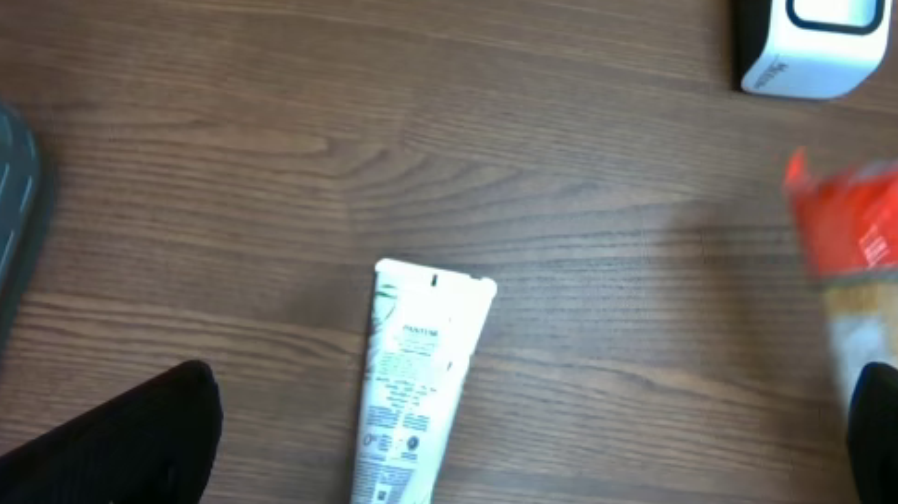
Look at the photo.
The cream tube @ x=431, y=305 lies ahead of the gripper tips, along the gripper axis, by 0.228 metres.
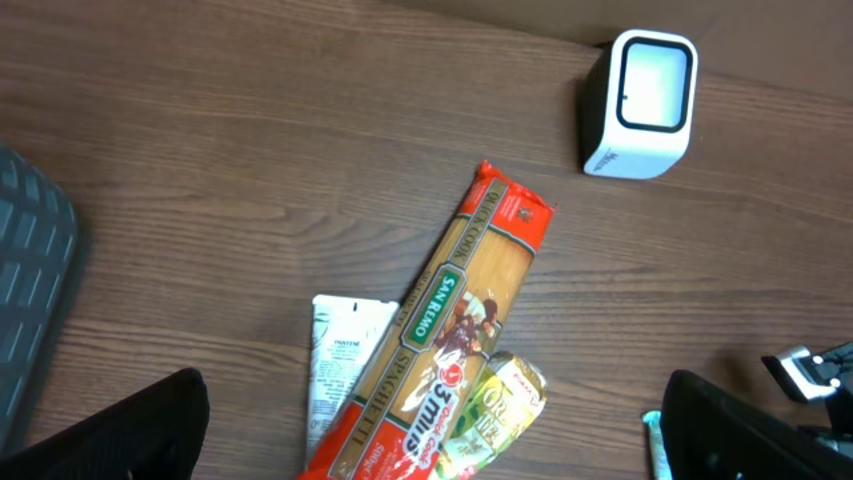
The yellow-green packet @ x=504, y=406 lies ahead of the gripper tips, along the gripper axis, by 0.178 metres.
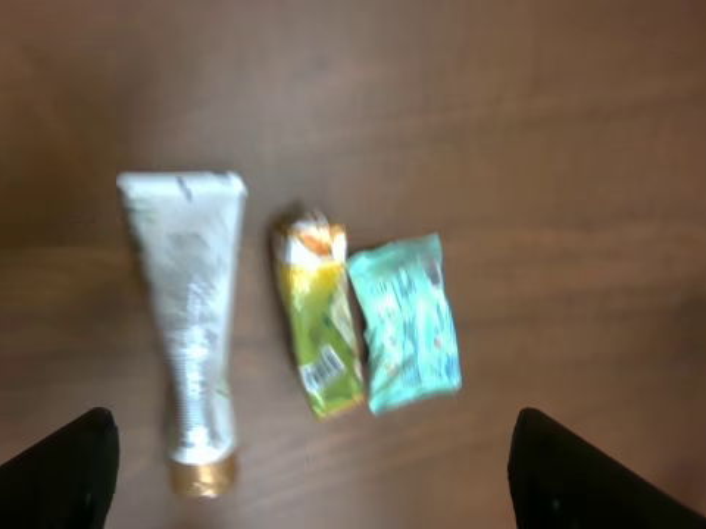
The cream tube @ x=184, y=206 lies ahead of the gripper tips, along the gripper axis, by 0.220 metres.
